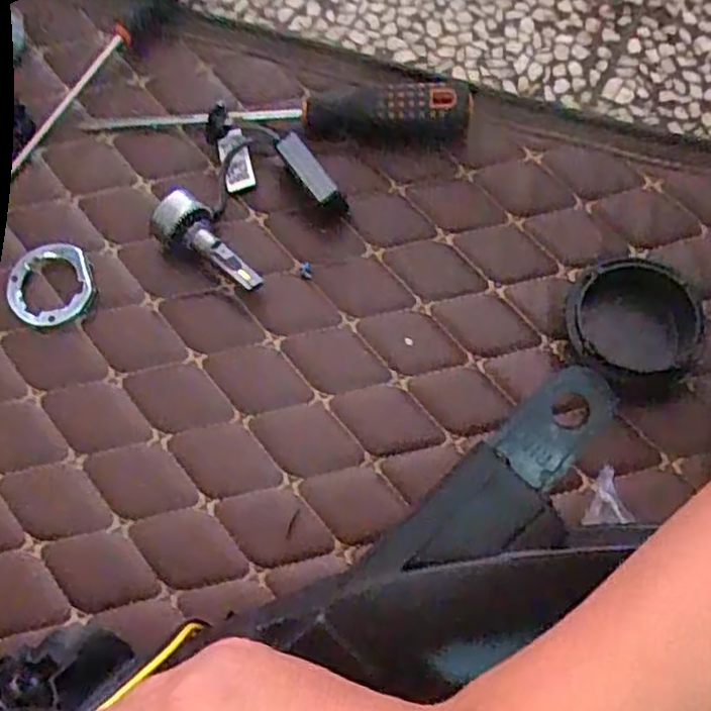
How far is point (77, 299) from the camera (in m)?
0.41
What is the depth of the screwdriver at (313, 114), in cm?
45.1
